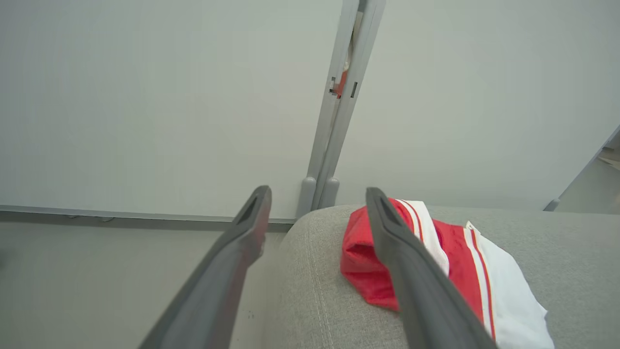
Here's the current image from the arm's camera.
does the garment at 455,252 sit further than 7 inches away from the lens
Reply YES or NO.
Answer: YES
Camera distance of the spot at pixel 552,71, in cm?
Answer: Depth: 60.7 centimetres.
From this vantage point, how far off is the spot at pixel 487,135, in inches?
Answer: It's about 27.1 inches away.
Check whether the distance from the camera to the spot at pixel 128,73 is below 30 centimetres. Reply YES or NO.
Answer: NO
